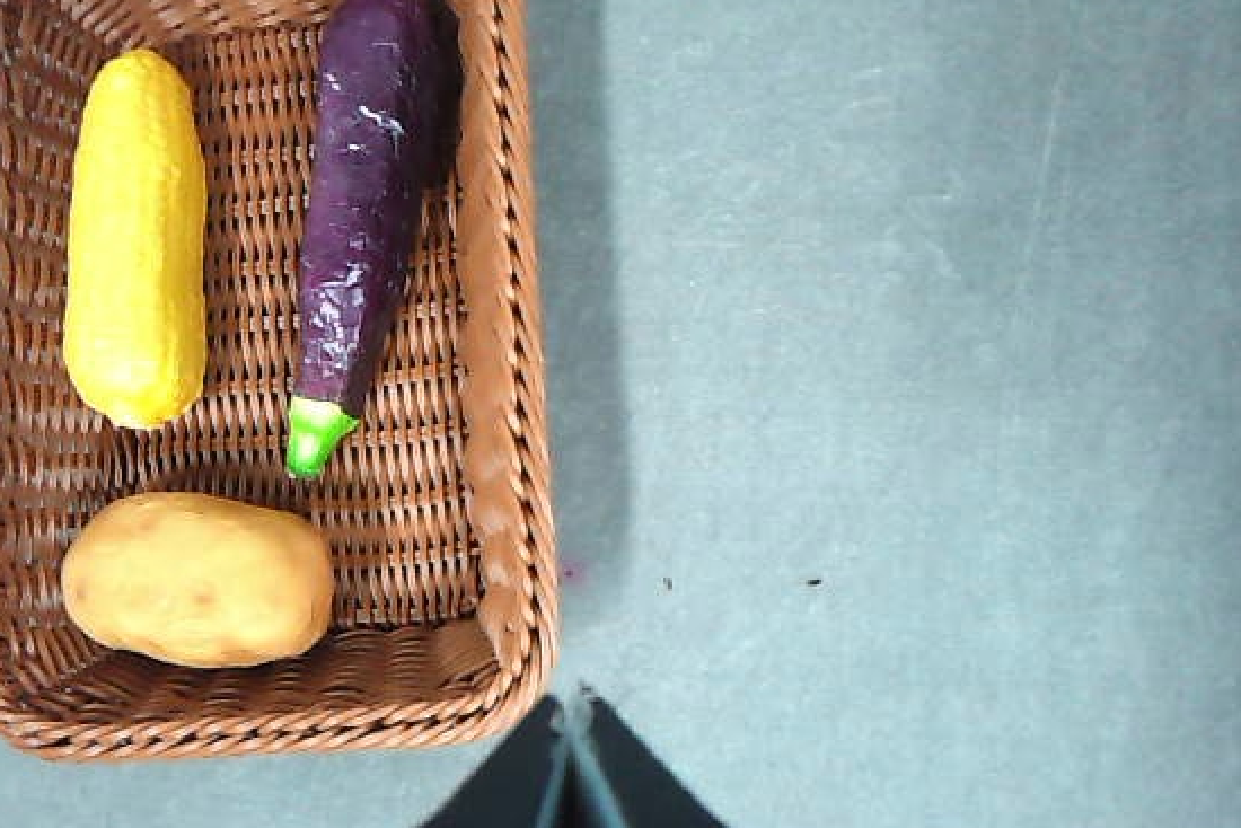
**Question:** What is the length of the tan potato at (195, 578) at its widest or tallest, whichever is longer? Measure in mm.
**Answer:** 86 millimetres.

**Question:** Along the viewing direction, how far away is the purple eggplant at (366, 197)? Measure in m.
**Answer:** 0.339 metres.

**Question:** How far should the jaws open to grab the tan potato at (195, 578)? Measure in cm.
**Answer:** 5.6 centimetres.

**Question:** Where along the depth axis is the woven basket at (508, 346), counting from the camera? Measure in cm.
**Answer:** 30.6 centimetres.

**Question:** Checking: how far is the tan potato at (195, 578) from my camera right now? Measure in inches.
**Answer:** 12.7 inches.

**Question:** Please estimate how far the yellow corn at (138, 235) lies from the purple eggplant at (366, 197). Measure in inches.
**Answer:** 3.0 inches.

